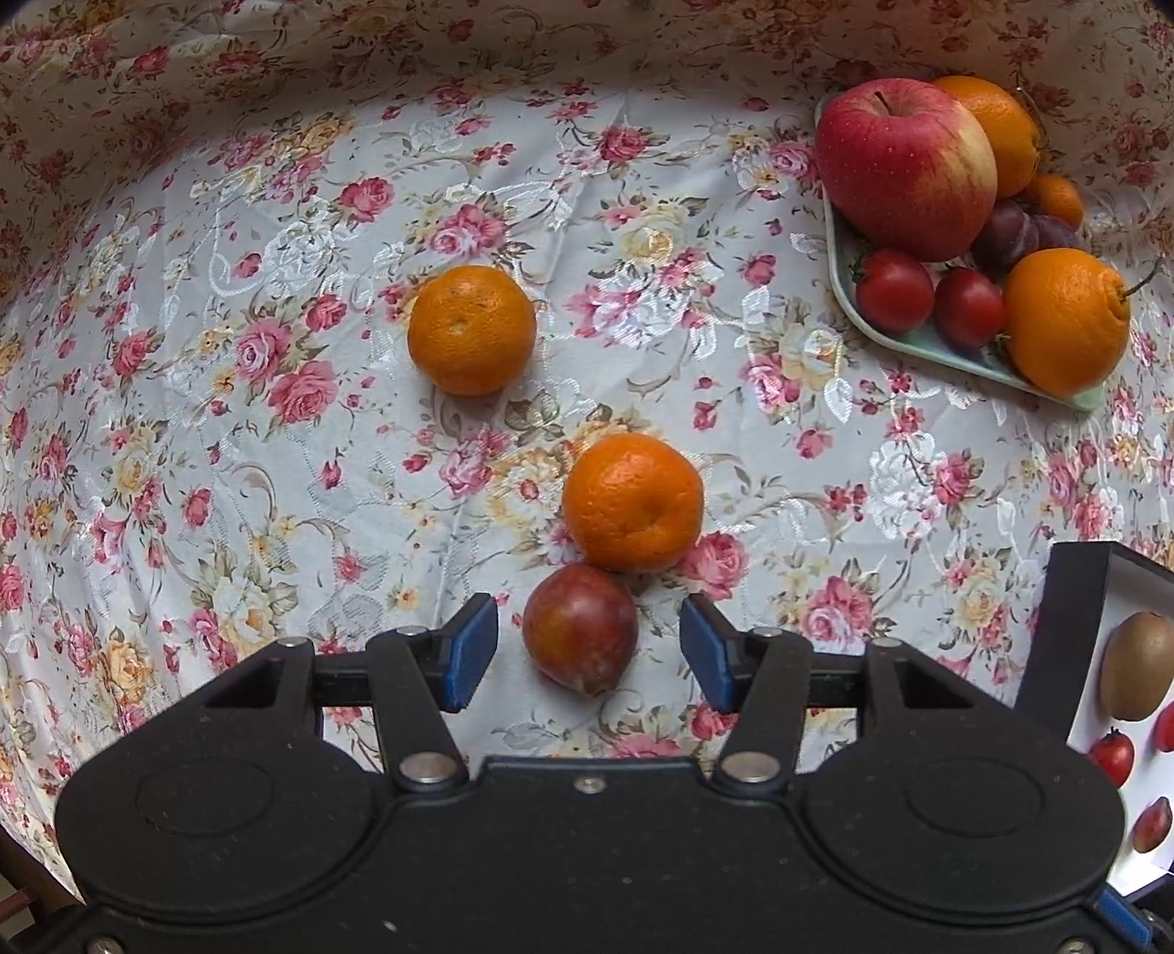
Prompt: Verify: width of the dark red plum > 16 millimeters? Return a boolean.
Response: true

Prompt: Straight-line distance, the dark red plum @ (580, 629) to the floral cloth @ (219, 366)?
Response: ~180 millimeters

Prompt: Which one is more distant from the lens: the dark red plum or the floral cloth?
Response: the floral cloth

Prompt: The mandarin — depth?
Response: ~155 millimeters

